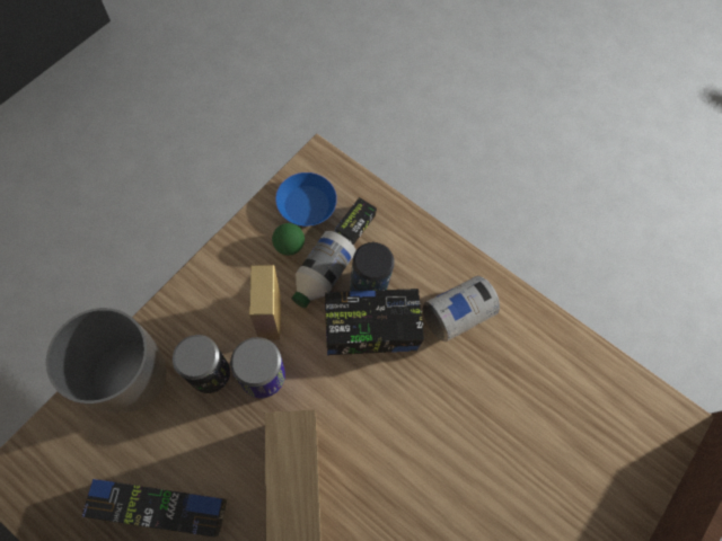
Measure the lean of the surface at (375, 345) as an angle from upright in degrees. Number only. 2
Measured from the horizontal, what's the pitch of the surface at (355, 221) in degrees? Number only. 1
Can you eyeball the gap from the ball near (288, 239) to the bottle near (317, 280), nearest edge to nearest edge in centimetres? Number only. 2
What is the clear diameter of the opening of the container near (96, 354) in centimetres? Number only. 13
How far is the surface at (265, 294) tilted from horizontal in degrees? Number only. 0
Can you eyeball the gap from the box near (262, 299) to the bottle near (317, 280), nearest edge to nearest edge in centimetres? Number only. 2
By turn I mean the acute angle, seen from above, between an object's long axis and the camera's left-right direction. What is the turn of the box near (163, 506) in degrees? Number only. 8
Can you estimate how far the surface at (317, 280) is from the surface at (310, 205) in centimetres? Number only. 18
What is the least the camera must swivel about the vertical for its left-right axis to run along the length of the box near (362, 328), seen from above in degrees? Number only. 4
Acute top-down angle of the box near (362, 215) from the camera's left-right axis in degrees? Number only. 56
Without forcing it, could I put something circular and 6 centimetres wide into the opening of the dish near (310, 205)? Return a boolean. true
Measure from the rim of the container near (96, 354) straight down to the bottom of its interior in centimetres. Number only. 15
